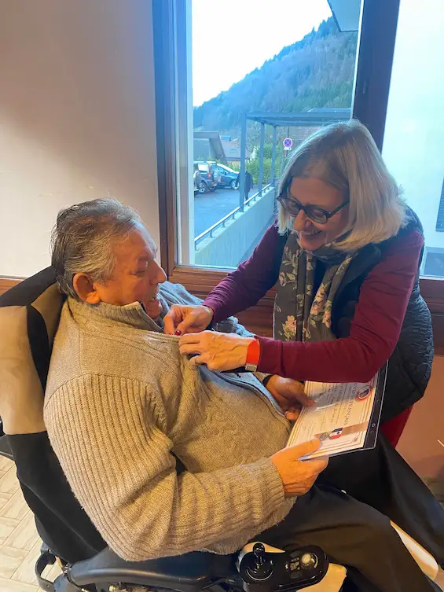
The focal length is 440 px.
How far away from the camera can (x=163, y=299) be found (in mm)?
1252

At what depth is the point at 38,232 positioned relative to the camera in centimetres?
185

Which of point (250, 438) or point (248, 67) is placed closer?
point (250, 438)

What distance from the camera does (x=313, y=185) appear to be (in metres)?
1.08

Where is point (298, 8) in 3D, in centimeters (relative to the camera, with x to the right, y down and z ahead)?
(27, -102, 156)

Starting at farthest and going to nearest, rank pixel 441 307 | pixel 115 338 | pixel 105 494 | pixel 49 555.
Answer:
pixel 441 307 → pixel 49 555 → pixel 115 338 → pixel 105 494

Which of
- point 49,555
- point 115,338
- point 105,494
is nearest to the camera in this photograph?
point 105,494

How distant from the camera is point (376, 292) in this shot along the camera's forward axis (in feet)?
3.47

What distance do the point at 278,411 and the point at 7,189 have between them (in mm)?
1420

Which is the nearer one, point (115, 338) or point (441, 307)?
point (115, 338)

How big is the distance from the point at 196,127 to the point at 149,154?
23 centimetres

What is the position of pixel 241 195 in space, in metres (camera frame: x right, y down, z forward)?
(0.08, -0.43, 1.89)

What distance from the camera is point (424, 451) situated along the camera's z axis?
1.86 meters

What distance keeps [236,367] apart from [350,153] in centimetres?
58

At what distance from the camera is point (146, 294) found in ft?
3.48

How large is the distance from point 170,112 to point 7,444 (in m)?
1.21

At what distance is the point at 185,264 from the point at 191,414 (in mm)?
941

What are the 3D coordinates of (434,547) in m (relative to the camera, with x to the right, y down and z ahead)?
(0.53, 0.62, 1.09)

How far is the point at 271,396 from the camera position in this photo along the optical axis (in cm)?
124

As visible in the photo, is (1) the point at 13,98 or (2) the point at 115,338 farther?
(1) the point at 13,98

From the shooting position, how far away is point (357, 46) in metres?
1.46

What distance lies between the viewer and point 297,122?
165 centimetres

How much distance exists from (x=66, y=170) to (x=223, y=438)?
1.24m
